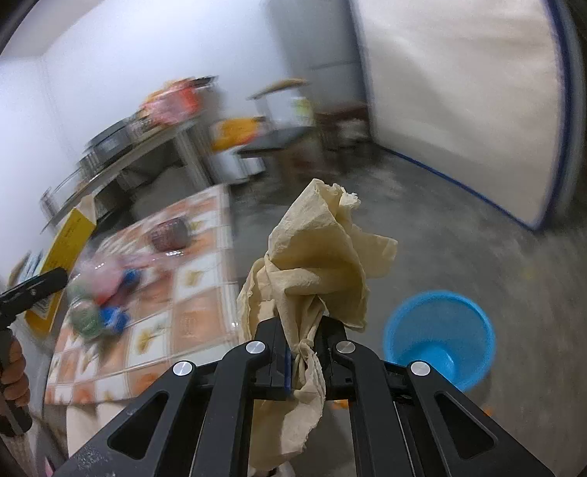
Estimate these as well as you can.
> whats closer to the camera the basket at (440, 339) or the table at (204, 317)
The table.
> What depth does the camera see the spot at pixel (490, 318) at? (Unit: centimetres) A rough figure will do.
Approximately 54 cm.
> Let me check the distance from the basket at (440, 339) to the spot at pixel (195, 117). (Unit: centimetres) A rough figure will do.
Approximately 156 cm.
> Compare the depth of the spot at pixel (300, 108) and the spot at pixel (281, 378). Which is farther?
The spot at pixel (300, 108).
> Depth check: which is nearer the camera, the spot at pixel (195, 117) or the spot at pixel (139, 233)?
The spot at pixel (139, 233).
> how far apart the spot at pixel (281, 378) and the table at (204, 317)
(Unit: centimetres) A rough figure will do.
Approximately 28 cm.
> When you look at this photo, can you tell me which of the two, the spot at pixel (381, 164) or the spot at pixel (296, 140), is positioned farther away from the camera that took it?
The spot at pixel (381, 164).
